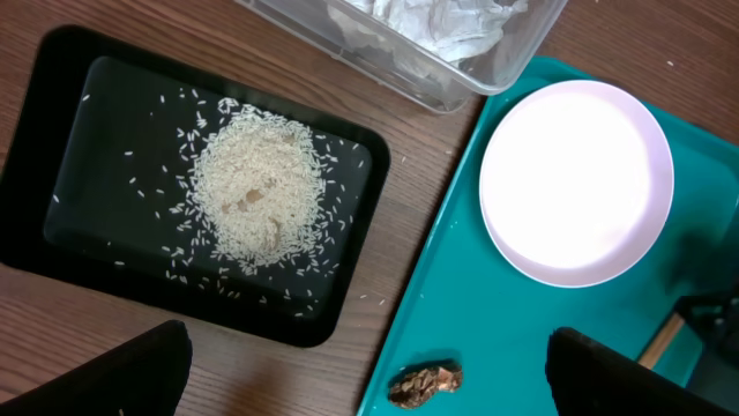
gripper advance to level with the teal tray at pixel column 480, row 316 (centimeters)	20.6
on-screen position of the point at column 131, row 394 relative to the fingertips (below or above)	below
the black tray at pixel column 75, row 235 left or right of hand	left
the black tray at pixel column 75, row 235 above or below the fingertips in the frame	above
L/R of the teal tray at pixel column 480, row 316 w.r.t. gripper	right
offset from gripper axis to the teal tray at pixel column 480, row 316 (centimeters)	right 10.6 / down 17.7
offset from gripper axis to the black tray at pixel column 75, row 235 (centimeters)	left 25.0 / down 8.7
